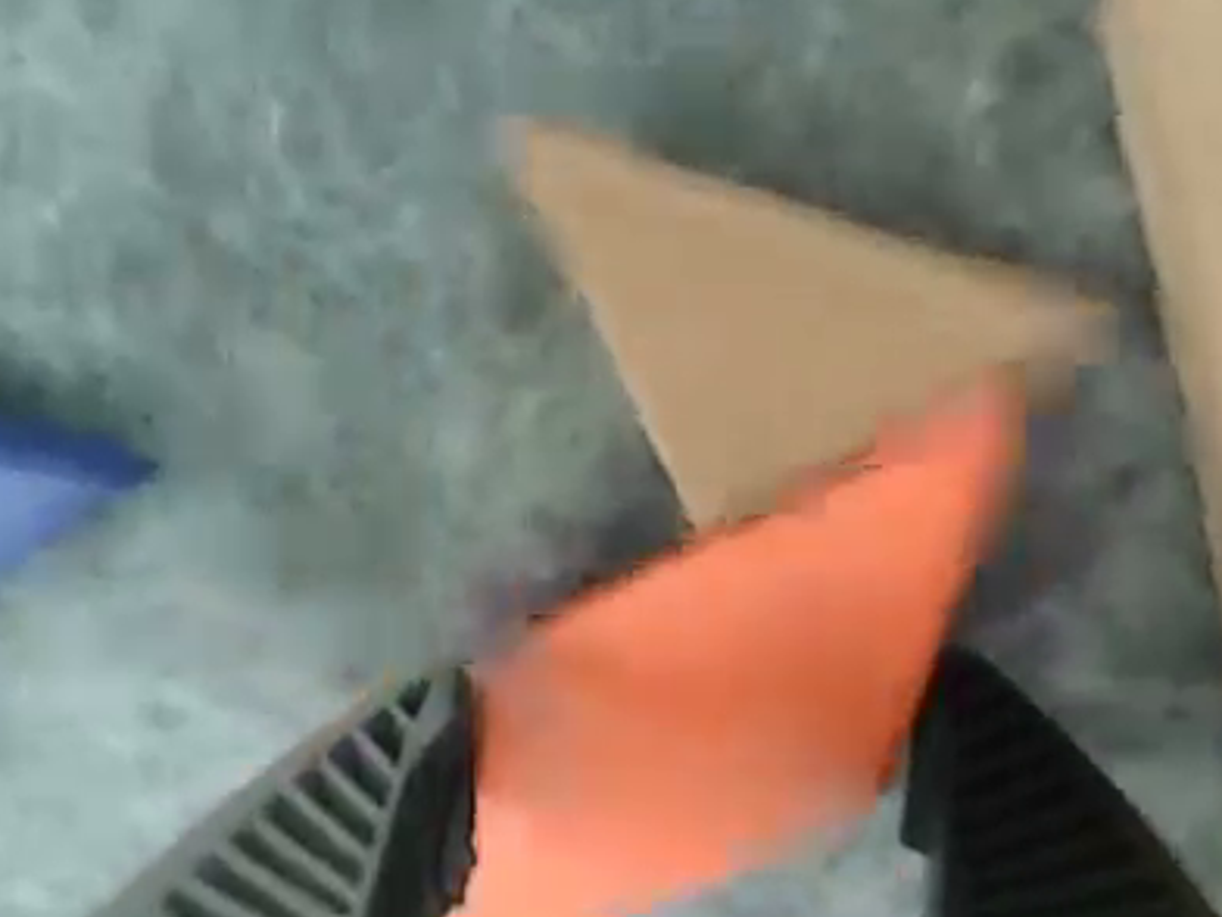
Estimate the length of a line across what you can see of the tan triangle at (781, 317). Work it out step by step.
Real size ≈ 2.6 cm
Edge pixels: (717, 521), (816, 208)
Apparent size = √((816 - 717)² + (521 - 208)²) = 328 px
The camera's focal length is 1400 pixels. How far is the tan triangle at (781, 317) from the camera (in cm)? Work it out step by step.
Distance from the camera = focal length · real size / apparent size = 1400 · 2.6 / 328 = 11.1 cm
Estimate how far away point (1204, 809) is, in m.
0.127
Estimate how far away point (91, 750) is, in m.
0.130
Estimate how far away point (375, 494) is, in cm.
12.0
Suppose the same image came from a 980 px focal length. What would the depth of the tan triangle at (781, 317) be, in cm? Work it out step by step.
Distance from the camera = focal length · real size / apparent size = 980 · 2.6 / 328 = 7.8 cm
